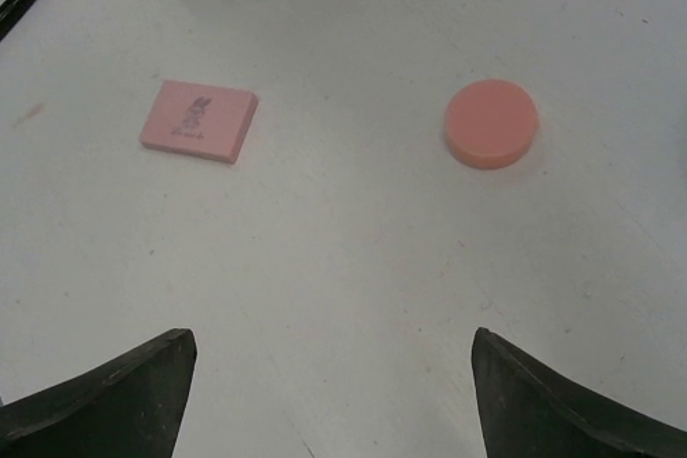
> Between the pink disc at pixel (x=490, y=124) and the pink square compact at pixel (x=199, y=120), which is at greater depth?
pink square compact
